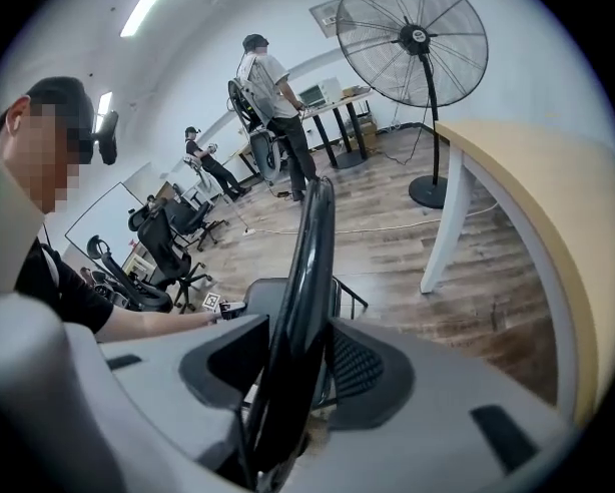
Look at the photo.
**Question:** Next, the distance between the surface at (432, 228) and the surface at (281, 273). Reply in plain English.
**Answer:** About 1.1m apart.

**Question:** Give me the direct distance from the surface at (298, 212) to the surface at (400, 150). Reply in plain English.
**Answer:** They're about 1.5m apart.

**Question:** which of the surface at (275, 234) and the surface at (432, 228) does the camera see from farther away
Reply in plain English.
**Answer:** The surface at (275, 234) is further.

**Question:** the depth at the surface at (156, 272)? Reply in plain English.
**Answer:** 1.2m from the camera.

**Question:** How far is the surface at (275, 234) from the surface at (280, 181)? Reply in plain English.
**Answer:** Looks like 1.3m.

